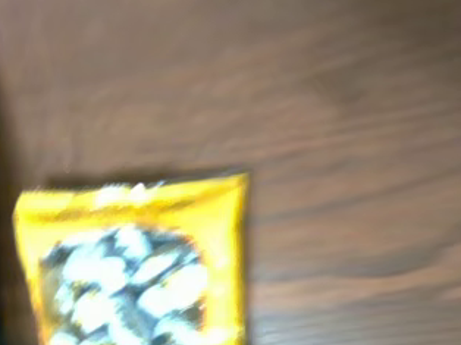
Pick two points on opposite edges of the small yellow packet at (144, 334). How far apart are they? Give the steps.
Actual size ~ 9.5 cm
Endpoints: (39, 344), (242, 325)
Size in the image = sqrt((242 - 39)**2 + (344 - 325)**2) = 204 px
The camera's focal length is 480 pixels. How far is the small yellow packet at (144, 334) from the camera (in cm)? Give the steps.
Distance = focal length * actual size / size in the image = 480 * 9.5 / 204 = 22.4 cm
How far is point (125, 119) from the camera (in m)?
0.241
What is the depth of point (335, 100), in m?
0.226
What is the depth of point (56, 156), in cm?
24.7
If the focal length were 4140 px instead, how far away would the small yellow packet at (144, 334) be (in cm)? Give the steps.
Distance = focal length * actual size / size in the image = 4140 * 9.5 / 204 = 192.8 cm
